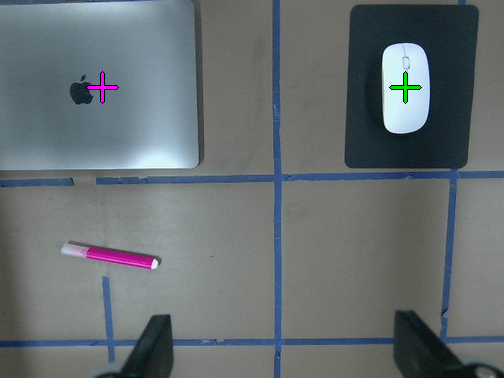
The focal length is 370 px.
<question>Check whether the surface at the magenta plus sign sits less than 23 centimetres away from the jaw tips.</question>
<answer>No</answer>
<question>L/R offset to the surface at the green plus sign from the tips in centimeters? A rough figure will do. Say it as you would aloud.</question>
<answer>Right: seventeen centimetres</answer>
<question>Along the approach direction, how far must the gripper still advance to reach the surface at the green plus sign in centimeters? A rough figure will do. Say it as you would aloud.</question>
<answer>Thirty centimetres</answer>
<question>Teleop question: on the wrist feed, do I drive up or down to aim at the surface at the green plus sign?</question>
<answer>Up</answer>
